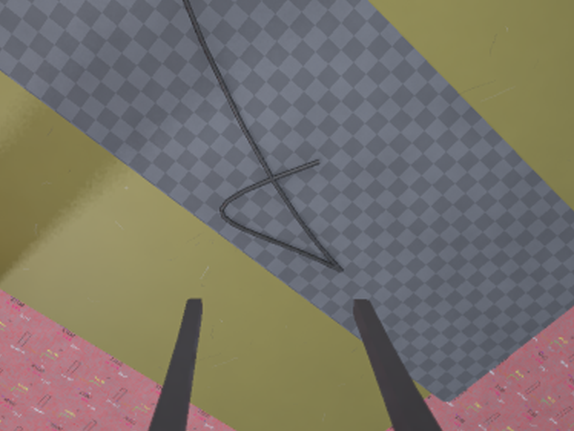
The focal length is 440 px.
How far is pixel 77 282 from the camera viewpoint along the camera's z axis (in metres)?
0.452

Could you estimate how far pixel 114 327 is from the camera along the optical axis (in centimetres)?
48.0

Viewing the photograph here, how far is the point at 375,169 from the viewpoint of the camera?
43.4cm

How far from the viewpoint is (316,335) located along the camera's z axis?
511mm

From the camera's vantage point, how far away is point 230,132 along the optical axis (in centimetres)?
40.3

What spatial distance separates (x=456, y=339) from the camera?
1.746 ft

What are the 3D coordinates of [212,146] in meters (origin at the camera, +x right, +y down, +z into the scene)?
(-0.071, -0.065, 0.406)

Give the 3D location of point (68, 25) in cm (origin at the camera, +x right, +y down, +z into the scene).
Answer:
(-18.6, -16.1, 34.8)

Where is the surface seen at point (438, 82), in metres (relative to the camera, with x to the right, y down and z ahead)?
(0.136, -0.122, 0.405)

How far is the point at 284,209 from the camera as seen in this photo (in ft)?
1.448

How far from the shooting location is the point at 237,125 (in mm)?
400

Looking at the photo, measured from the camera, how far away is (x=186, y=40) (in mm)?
364
